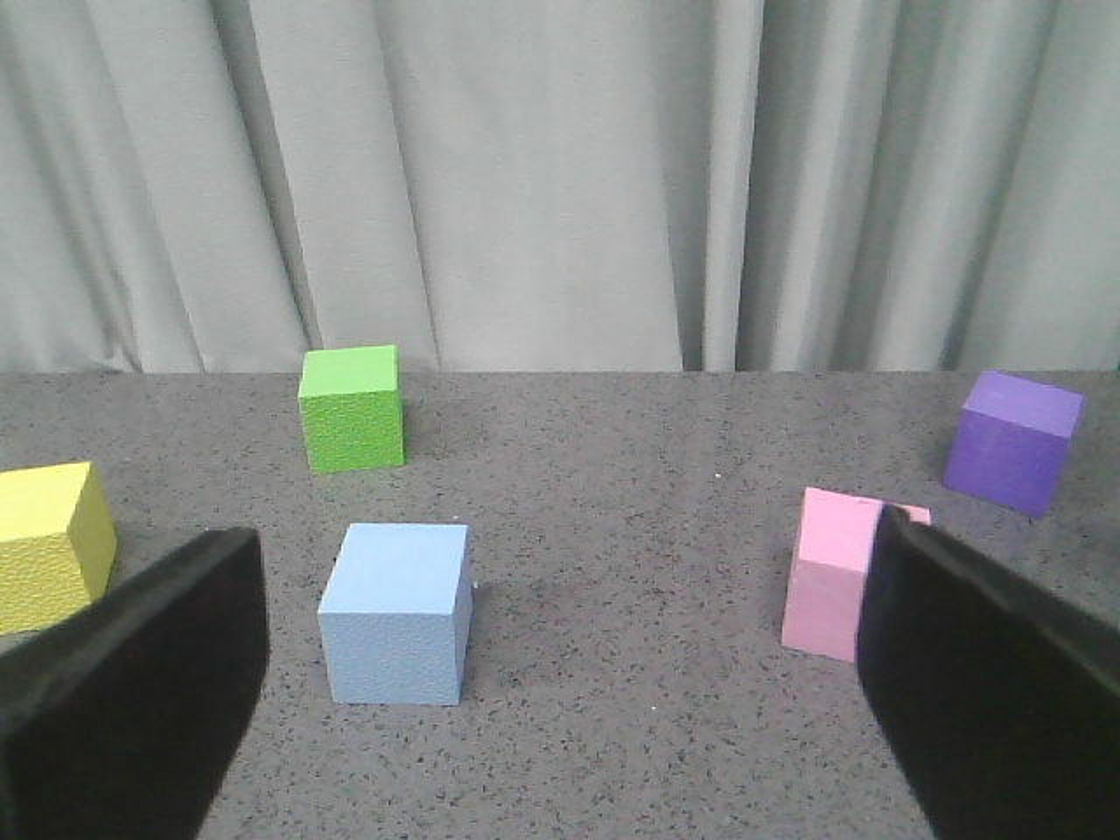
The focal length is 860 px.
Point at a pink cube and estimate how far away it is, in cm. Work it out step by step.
Pixel: (842, 573)
Edge pixels: (814, 651), (844, 495)
Span in the image = √((844 − 814)² + (651 − 495)²) = 159 px
Physical span ≈ 8.1 cm
Depth = focal length × physical span ÷ span in the image = 860 × 8.1 ÷ 159 = 43.8 cm
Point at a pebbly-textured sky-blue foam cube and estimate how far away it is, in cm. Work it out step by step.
Pixel: (401, 611)
Edge pixels: (395, 524), (395, 704)
Span in the image = 704 − 524 = 180 px
Physical span ≈ 8.4 cm
Depth = focal length × physical span ÷ span in the image = 860 × 8.4 ÷ 180 = 40.1 cm
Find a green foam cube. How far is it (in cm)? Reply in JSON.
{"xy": [350, 406], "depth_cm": 54.6}
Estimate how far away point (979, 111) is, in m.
0.605
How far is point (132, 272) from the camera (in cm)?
65.5
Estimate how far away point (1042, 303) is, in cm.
68.6
